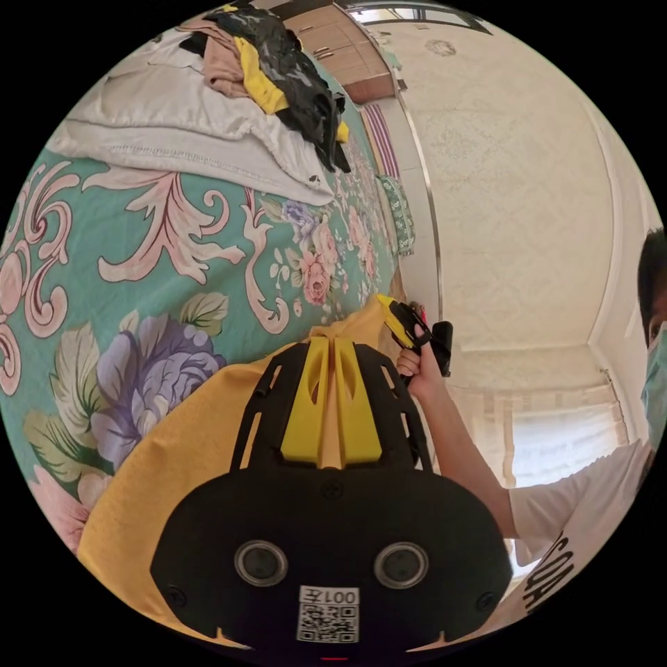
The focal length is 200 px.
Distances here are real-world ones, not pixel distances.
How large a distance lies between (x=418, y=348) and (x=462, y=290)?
1.410m

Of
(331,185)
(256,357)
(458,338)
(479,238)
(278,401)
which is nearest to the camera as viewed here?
(278,401)

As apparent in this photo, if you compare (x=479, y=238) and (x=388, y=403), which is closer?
(x=388, y=403)

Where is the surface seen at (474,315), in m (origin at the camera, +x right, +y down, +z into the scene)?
(1.193, -0.213, 1.424)

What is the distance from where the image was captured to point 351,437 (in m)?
0.067

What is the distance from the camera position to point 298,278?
20.8 cm

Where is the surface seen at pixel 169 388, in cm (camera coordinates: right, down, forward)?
(-9.4, 2.7, 8.3)

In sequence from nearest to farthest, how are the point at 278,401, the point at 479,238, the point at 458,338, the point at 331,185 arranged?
the point at 278,401
the point at 331,185
the point at 479,238
the point at 458,338

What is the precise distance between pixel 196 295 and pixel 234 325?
0.119 feet

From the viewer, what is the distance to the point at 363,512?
40 mm

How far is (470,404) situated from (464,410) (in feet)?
0.257

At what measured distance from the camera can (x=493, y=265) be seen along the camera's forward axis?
1.129m

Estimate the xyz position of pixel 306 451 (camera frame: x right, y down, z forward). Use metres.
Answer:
(-0.011, 0.040, 0.062)

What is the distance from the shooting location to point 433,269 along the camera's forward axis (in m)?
1.338

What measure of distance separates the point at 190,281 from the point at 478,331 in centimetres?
196.9

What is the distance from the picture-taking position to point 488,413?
1.088 m

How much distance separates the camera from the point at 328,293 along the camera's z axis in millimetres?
280

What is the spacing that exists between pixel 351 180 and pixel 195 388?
59.5 cm

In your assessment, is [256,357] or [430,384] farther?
[430,384]

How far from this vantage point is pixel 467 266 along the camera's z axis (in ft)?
4.011

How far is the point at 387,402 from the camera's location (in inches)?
3.13

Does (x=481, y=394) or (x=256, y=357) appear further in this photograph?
(x=481, y=394)
